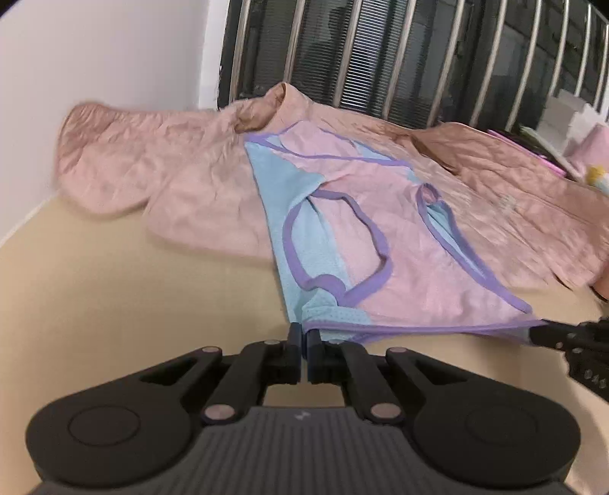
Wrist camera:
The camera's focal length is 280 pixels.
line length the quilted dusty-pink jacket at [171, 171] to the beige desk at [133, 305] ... 19.5 centimetres.
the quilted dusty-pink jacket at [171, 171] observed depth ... 31.1 centimetres.
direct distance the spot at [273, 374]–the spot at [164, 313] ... 12.6 centimetres.
